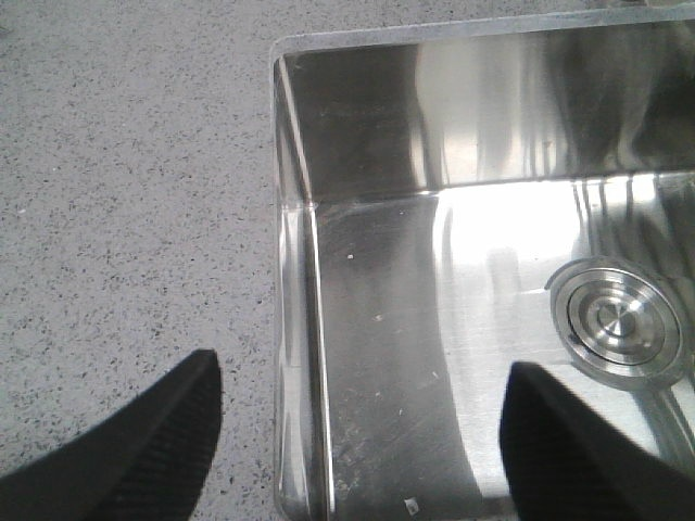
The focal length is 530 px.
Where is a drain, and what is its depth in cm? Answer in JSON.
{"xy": [616, 320], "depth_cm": 49.8}
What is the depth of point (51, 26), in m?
0.423
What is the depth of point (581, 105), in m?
0.493
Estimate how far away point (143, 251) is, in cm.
31.0
